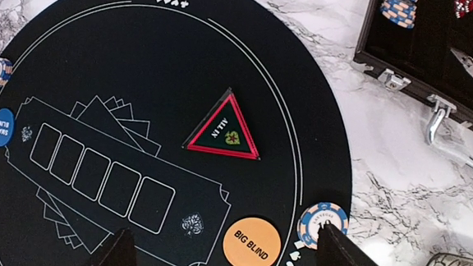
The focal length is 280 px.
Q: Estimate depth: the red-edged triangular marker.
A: Around 25 cm.
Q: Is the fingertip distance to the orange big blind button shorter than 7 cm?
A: no
